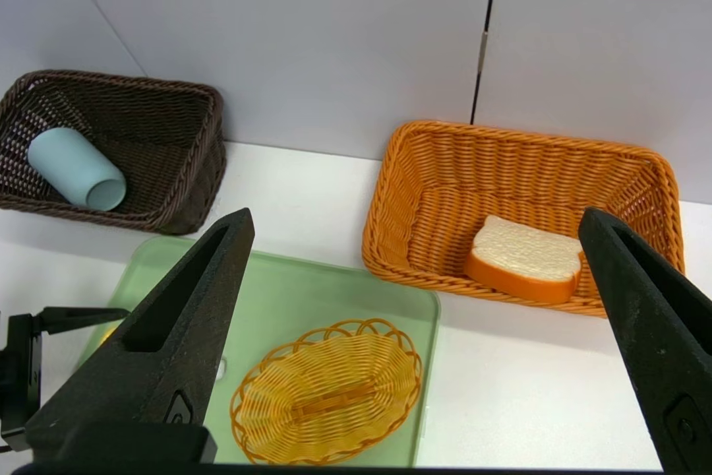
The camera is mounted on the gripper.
### Is the blue-grey cup too wide to grasp if the fingers open to 0.1 m?
No

### Someone wants to drag the bread slice to the blue-grey cup. Do they drag it right or left in the picture?
Left

### Is the bread slice down or up from the blue-grey cup as it appears in the image?
Down

